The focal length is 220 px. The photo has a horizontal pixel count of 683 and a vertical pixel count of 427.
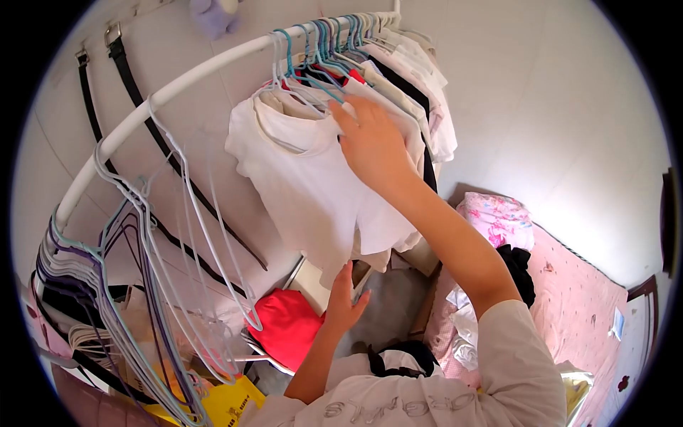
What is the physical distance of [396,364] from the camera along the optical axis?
39.3 cm

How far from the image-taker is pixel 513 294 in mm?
223

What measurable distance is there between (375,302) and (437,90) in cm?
118.9

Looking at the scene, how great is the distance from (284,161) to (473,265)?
376 millimetres

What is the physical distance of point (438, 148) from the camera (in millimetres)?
564

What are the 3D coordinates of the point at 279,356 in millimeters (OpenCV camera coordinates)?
(-268, 559, 759)

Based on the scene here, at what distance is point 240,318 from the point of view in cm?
86.7

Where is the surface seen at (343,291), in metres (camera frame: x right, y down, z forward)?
(0.000, 0.131, 0.402)

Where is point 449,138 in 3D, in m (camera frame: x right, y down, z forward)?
(0.301, -0.240, 0.536)

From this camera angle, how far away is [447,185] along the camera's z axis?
1.171 meters

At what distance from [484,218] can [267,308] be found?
107.8cm

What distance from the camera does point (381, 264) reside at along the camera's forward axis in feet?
1.947

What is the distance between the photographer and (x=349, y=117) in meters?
0.239

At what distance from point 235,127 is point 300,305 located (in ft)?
2.632

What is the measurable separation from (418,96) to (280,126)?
310mm

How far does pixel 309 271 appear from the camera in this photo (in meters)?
1.145

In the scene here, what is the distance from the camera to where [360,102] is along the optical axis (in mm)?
234

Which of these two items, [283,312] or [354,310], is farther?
[283,312]

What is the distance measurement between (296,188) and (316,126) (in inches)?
6.58
